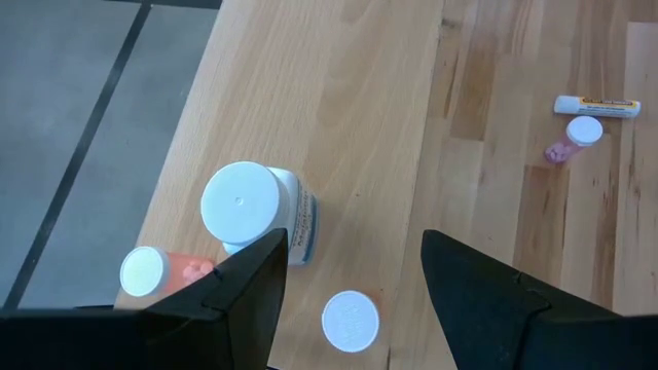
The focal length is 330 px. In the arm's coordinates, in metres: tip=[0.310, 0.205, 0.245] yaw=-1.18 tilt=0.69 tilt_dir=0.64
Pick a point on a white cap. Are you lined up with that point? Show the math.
White cap: at (154, 271)
Where the gripper would land, going straight down: (383, 270)
Gap right in the image ~ -0.115 m
Gap up in the image ~ -0.003 m
Image right, in the arm's axes = (cos(yaw), sin(yaw)) = (cos(-1.18), sin(-1.18)) = (0.381, -0.925)
Image up, in the arm's axes = (-sin(yaw), cos(yaw)) = (0.925, 0.381)
Move = gap right * image right + gap up * image up = -0.115 * (0.381, -0.925) + (-0.003) * (0.925, 0.381) = (-0.047, 0.105) m
Goal = tip + move = (0.310, 0.205) + (-0.047, 0.105) = (0.263, 0.310) m
Length of the move = sqrt((-0.047)**2 + 0.105**2) = 0.115 m
Lined up (within 0.02 m)? 0.115 >= 0.02, so no
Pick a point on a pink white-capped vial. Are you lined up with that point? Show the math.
Pink white-capped vial: at (572, 141)
Where the gripper would land, going straight down: (383, 270)
Gap right in the image ~ 0.173 m
Gap up in the image ~ 0.118 m
Image right, in the arm's axes = (cos(yaw), sin(yaw)) = (cos(-1.18), sin(-1.18)) = (0.381, -0.925)
Image up, in the arm's axes = (-sin(yaw), cos(yaw)) = (0.925, 0.381)
Move = gap right * image right + gap up * image up = 0.173 * (0.381, -0.925) + 0.118 * (0.925, 0.381) = (0.175, -0.115) m
Goal = tip + move = (0.310, 0.205) + (0.175, -0.115) = (0.485, 0.090) m
Length of the move = sqrt(0.175**2 + (-0.115)**2) = 0.209 m
Lined up (within 0.02 m)? 0.209 >= 0.02, so no
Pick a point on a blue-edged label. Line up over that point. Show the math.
Blue-edged label: at (304, 224)
Where the gripper would land, going straight down: (383, 270)
Gap right in the image ~ -0.041 m
Gap up in the image ~ 0.024 m
Image right, in the arm's axes = (cos(yaw), sin(yaw)) = (cos(-1.18), sin(-1.18)) = (0.381, -0.925)
Image up, in the arm's axes = (-sin(yaw), cos(yaw)) = (0.925, 0.381)
Move = gap right * image right + gap up * image up = -0.041 * (0.381, -0.925) + 0.024 * (0.925, 0.381) = (0.007, 0.047) m
Goal = tip + move = (0.310, 0.205) + (0.007, 0.047) = (0.317, 0.252) m
Length of the move = sqrt(0.007**2 + 0.047**2) = 0.048 m
Lined up to begin with (within 0.02 m)? 0.048 >= 0.02, so no
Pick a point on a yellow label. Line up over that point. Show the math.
Yellow label: at (597, 103)
Where the gripper would land, going straight down: (383, 270)
Gap right in the image ~ 0.224 m
Gap up in the image ~ 0.175 m
Image right, in the arm's axes = (cos(yaw), sin(yaw)) = (cos(-1.18), sin(-1.18)) = (0.381, -0.925)
Image up, in the arm's axes = (-sin(yaw), cos(yaw)) = (0.925, 0.381)
Move = gap right * image right + gap up * image up = 0.224 * (0.381, -0.925) + 0.175 * (0.925, 0.381) = (0.247, -0.141) m
Goal = tip + move = (0.310, 0.205) + (0.247, -0.141) = (0.557, 0.064) m
Length of the move = sqrt(0.247**2 + (-0.141)**2) = 0.284 m
Lined up to begin with (within 0.02 m)? 0.284 >= 0.02, so no
